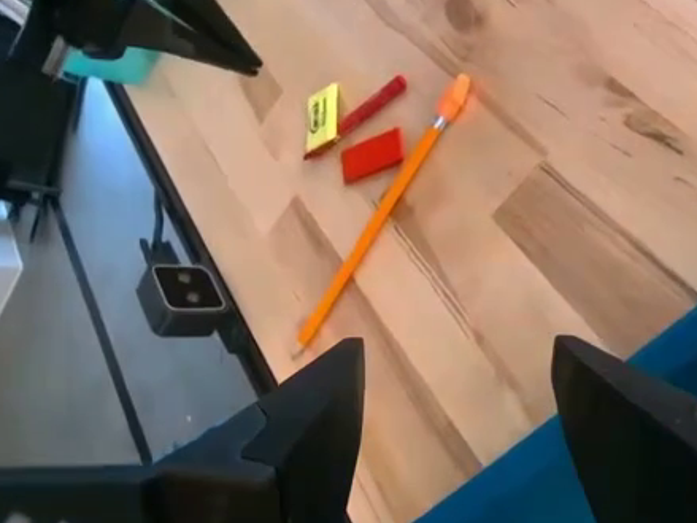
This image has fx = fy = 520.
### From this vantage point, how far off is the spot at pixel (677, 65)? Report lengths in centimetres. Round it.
21

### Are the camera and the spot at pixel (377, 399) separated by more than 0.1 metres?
Yes.

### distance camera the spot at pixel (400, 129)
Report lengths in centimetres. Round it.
31

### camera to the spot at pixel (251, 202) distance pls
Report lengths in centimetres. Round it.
39

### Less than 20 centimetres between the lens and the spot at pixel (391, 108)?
No.

